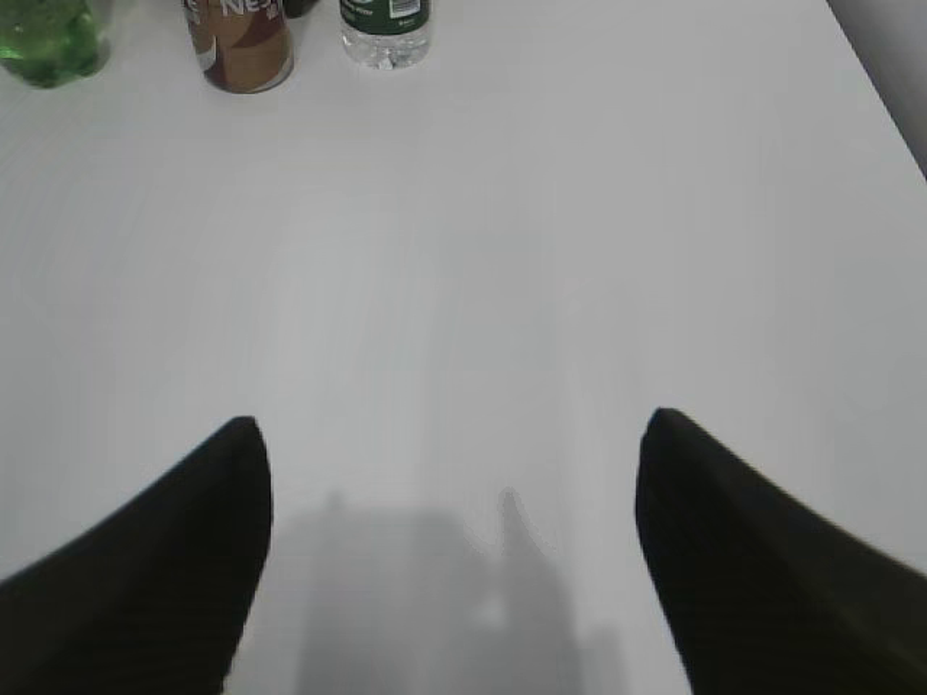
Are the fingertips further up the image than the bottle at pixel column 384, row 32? No.
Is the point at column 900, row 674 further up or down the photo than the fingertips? Down.
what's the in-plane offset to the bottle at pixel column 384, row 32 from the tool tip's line Left: 3.2 centimeters, up: 5.7 centimeters.
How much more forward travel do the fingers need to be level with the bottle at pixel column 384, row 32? 28.3 centimeters.
